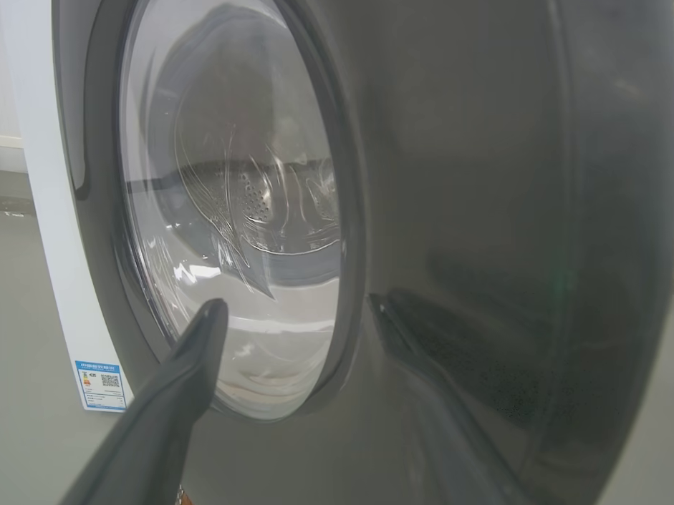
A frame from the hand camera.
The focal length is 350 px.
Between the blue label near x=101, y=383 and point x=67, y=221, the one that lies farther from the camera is the blue label near x=101, y=383.
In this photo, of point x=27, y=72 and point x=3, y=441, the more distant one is point x=3, y=441.
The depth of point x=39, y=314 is 0.743 m.
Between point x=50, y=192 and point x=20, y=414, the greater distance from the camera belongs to point x=20, y=414.
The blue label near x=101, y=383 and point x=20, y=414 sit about 0.175 m from each other.
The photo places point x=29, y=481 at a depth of 0.444 m.
